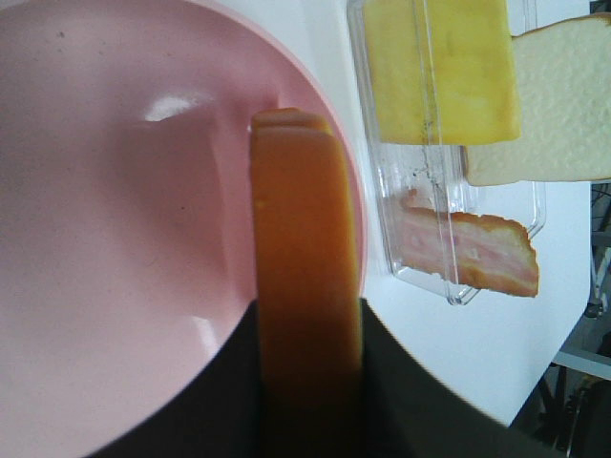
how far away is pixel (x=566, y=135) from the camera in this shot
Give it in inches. 12.2 in.
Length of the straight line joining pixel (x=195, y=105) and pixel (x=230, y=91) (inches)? Roughly 0.7 in in a straight line.
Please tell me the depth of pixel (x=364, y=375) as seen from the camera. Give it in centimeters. I'd say 8.6 cm.
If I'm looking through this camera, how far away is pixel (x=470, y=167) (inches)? About 14.2 in from the camera.
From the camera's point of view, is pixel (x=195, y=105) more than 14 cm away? yes
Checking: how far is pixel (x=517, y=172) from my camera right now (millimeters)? I'd estimate 338 mm.
